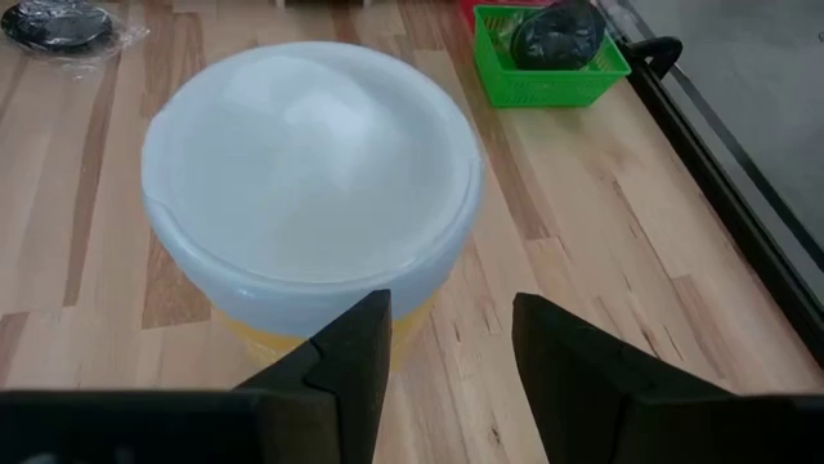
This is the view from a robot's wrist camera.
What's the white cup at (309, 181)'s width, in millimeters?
106 millimeters
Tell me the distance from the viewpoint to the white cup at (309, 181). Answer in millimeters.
126 millimeters
